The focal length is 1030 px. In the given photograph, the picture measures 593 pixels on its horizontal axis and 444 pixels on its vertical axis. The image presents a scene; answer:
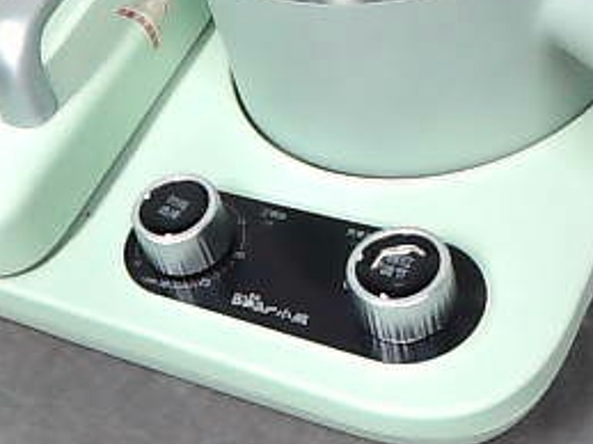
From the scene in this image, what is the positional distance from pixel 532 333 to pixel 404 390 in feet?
0.141

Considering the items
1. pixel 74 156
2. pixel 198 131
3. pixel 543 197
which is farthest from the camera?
pixel 198 131

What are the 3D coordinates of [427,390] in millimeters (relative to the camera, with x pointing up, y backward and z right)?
(-53, -329, 41)

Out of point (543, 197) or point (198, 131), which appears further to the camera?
point (198, 131)

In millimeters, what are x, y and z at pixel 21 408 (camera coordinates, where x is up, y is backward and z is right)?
(-78, -419, -115)

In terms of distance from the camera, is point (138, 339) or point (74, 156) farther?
point (74, 156)

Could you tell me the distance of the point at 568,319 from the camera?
337 mm

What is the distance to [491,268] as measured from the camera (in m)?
0.353

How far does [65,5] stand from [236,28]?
0.085m

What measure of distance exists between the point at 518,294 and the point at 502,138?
0.192ft

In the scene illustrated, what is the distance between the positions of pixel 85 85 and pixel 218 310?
10.8 cm

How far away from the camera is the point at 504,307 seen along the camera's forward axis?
1.122 ft

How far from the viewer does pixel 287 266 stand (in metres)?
0.367

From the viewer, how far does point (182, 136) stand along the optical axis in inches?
16.57

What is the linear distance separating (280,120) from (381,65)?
58 millimetres

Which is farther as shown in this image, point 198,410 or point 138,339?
point 198,410

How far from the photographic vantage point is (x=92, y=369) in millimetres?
425

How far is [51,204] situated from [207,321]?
7.9cm

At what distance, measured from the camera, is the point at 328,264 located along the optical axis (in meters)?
0.363

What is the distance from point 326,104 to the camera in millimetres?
366

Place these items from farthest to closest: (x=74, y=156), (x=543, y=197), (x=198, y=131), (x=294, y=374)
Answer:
(x=198, y=131) → (x=74, y=156) → (x=543, y=197) → (x=294, y=374)

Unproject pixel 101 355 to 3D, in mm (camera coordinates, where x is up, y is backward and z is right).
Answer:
(-56, -429, -82)

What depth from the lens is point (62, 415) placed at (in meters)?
0.413
